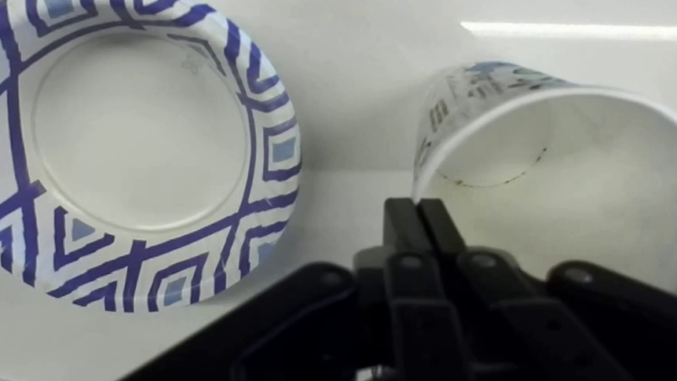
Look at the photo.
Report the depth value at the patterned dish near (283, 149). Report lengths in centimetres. About 23.9 centimetres from the camera.
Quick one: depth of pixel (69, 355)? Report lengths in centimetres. Estimated at 31.9 centimetres.
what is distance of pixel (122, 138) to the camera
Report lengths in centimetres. The depth is 26.4 centimetres.
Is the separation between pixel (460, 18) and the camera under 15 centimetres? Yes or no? No
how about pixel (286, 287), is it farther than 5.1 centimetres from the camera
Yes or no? Yes
